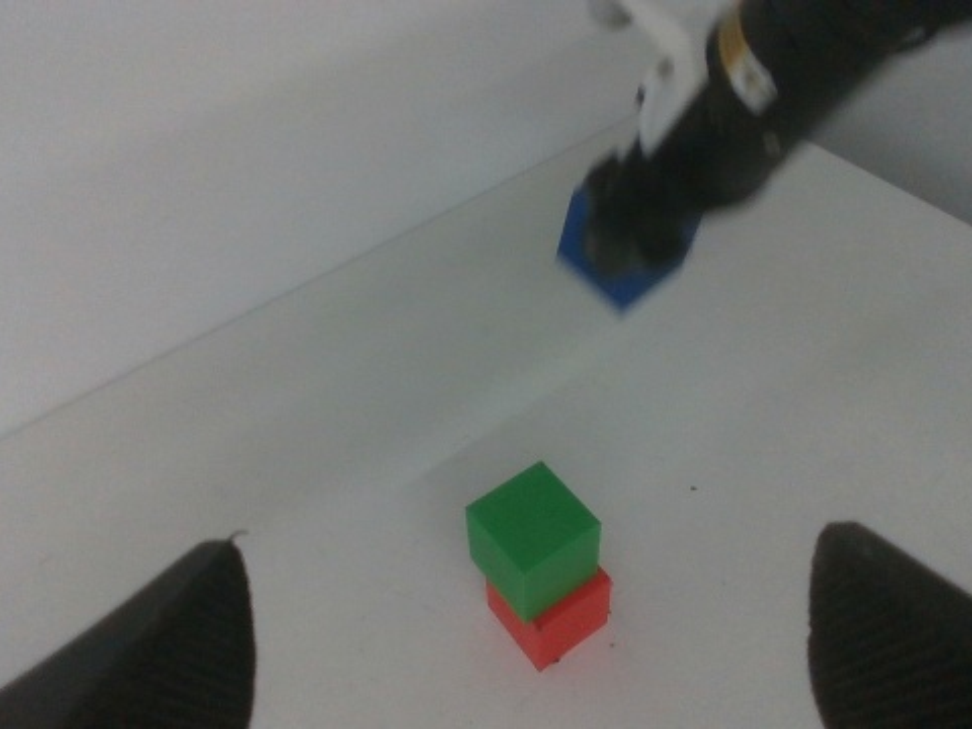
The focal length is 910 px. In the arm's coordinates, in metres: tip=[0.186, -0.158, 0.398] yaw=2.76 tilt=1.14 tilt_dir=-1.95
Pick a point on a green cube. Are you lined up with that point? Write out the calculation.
Green cube: at (533, 527)
Going straight down, the gripper lands: below the picture
Gap right in the picture ≈ 0.004 m
Gap up in the picture ≈ 0.191 m
Picture right, in the arm's axes = (cos(yaw), sin(yaw)) = (cos(2.76), sin(2.76)) = (-0.928, 0.372)
Picture up, in the arm's axes = (-sin(yaw), cos(yaw)) = (-0.372, -0.928)
Move = gap right · picture right + gap up · picture up = 0.004 · (-0.928, 0.372) + 0.191 · (-0.372, -0.928) = (-0.075, -0.176) m
Target = tip + move = (0.186, -0.158) + (-0.075, -0.176) = (0.111, -0.334) m
Length of the move = √((-0.075)² + (-0.176)²) = 0.191 m
Lined up (within 0.02 m)? 0.191 ≥ 0.02, so no
